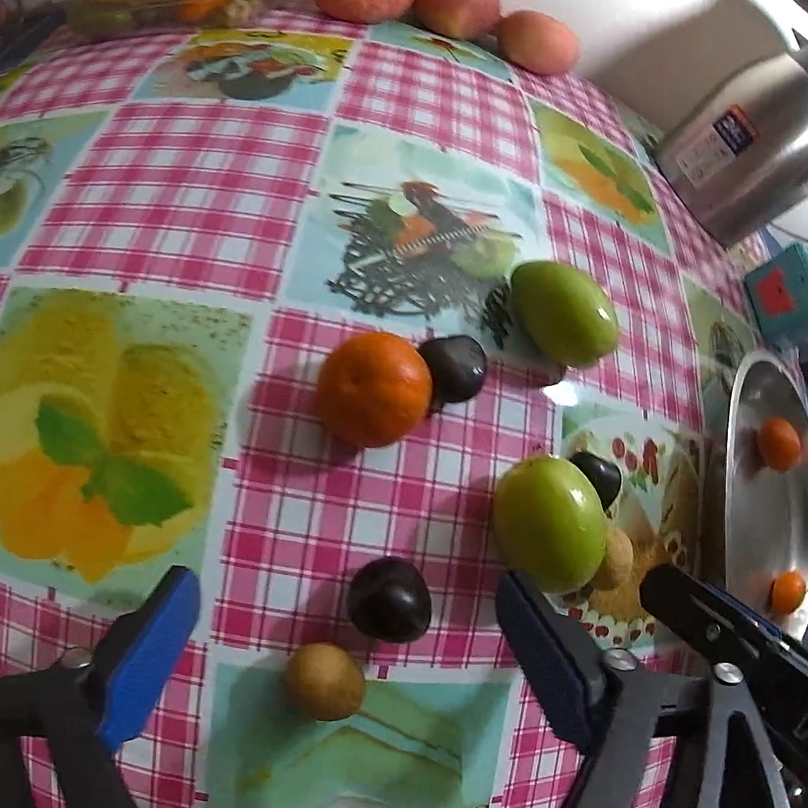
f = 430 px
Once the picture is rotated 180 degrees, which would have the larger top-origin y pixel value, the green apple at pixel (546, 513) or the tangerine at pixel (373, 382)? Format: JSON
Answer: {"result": "the tangerine"}
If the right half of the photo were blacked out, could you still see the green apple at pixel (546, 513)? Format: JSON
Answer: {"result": "no"}
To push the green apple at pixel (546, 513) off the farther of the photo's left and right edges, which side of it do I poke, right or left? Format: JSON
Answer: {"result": "right"}
